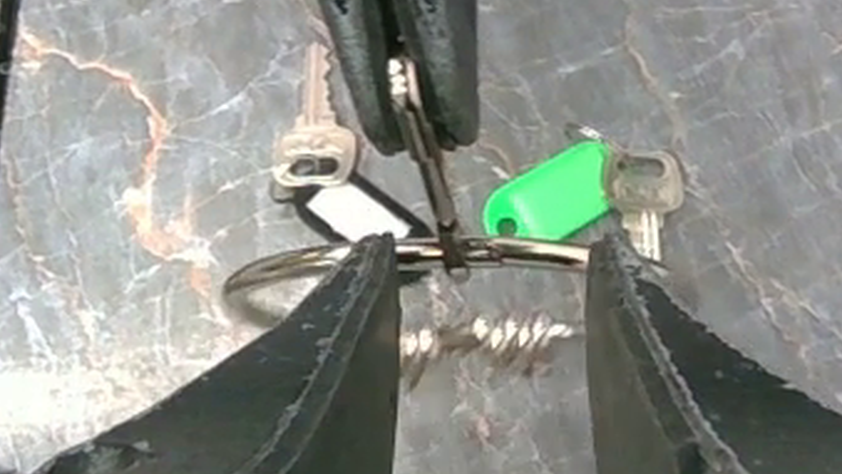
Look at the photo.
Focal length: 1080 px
1. the green key, width
(in centimetres) A rough figure will do. Leave out the unit.
2
2. Compute the depth of the green key in camera coordinates. (in centimetres) A rough figure will do. Leave out the unit.
32
3. How far does the green key extend at its longest, in centimetres? A rough figure will do. Leave out the unit.
4
